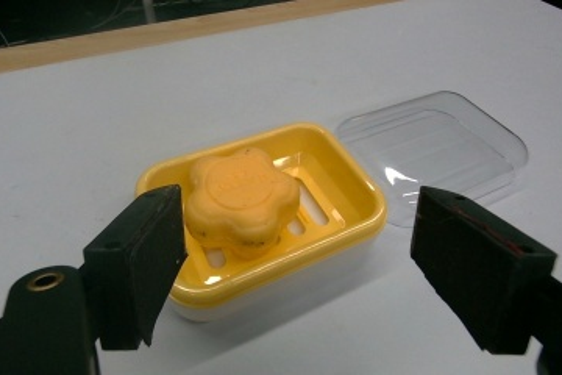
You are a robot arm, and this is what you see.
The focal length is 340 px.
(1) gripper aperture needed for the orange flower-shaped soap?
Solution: It measures about 5.8 centimetres.
